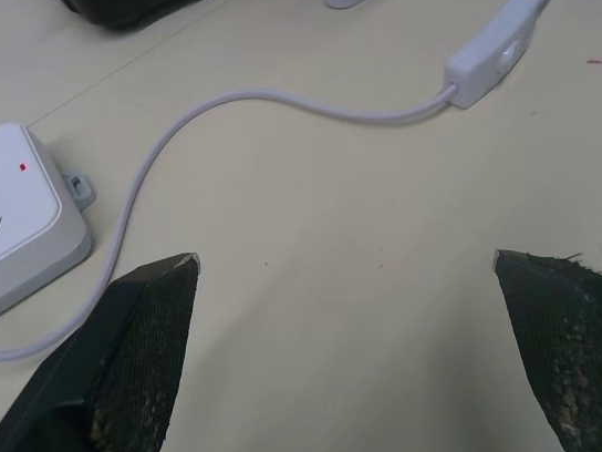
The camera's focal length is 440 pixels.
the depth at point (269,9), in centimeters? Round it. 30
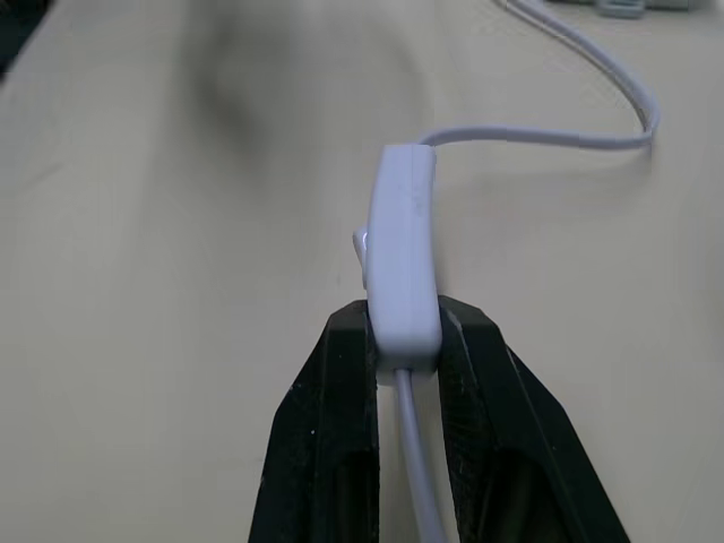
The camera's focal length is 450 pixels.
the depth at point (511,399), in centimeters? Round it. 6
